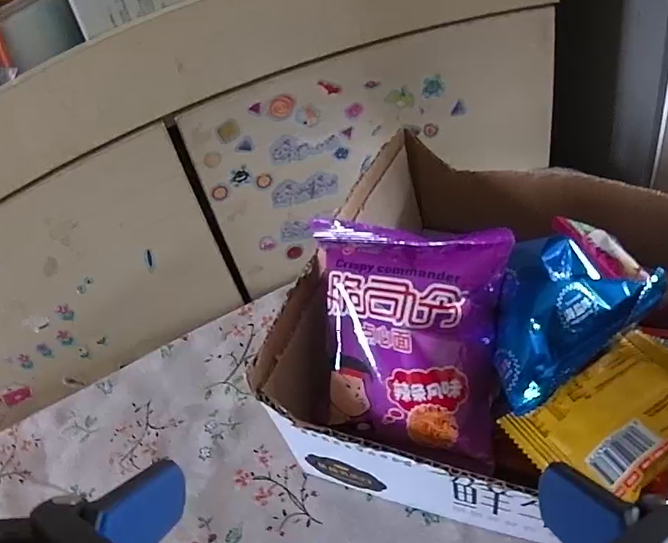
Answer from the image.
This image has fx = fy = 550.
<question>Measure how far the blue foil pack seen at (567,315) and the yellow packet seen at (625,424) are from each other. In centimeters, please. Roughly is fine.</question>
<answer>Roughly 5 cm</answer>
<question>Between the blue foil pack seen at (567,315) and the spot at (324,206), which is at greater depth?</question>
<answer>The spot at (324,206)</answer>
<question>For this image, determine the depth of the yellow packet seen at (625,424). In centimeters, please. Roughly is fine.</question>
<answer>Roughly 18 cm</answer>
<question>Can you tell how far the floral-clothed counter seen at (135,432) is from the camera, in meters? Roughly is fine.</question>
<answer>Roughly 0.32 m</answer>
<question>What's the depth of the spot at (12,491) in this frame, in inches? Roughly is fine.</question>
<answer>Roughly 12 in</answer>
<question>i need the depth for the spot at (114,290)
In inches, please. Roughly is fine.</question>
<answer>Roughly 13 in</answer>
